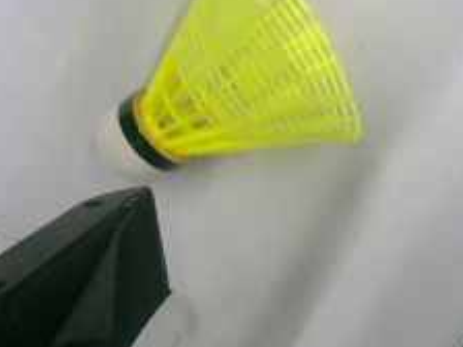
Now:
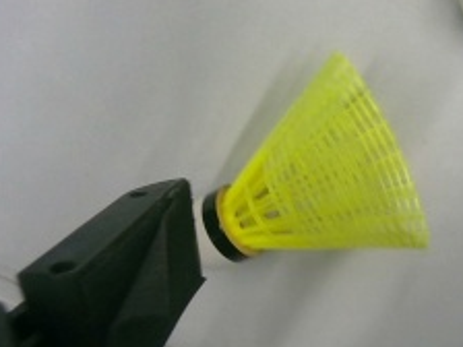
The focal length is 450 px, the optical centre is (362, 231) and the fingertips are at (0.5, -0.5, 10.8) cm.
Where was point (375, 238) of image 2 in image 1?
[312, 139]
